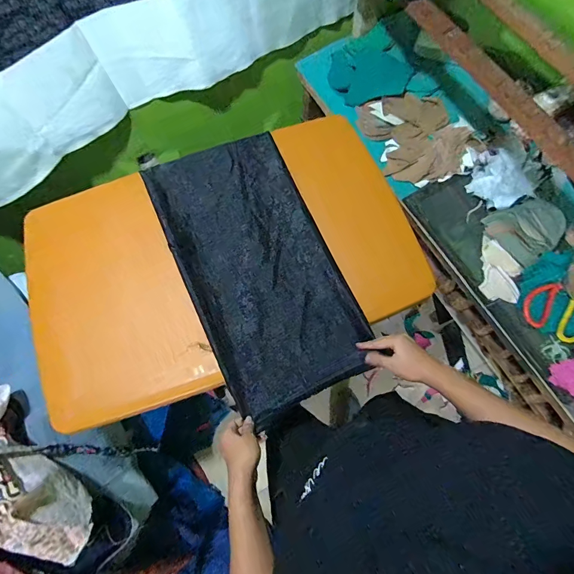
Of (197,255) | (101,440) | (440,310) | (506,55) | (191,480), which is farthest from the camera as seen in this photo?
(440,310)

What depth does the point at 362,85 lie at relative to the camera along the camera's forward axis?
3.032 ft

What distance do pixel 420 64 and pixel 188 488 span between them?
4.800 ft

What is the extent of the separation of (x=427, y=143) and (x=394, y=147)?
7.8cm

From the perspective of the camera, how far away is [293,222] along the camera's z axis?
0.704 m

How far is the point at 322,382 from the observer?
61.9 centimetres

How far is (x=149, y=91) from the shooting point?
2.980ft

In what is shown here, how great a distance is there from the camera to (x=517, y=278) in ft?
2.459

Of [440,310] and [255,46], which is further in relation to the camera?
[440,310]

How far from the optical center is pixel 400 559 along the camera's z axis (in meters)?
0.420

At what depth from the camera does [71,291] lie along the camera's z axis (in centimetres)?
67.9

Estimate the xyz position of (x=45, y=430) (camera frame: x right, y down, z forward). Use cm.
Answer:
(-46.6, 27.8, 67.4)

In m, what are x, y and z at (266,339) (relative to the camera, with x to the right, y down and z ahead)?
(-0.037, 0.096, 0.639)

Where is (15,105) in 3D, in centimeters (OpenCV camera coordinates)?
(-58.5, -39.0, 75.1)

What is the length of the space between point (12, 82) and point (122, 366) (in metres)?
0.626

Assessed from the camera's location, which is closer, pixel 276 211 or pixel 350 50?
pixel 276 211

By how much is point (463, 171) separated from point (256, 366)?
672 mm

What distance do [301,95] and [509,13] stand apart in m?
0.594

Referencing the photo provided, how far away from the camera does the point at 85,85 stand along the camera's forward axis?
0.814 metres

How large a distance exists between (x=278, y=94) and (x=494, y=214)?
769mm

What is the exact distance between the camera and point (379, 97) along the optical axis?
0.908m

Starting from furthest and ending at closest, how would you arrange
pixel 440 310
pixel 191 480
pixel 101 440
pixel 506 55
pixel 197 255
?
1. pixel 440 310
2. pixel 191 480
3. pixel 506 55
4. pixel 101 440
5. pixel 197 255

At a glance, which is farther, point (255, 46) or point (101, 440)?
point (255, 46)
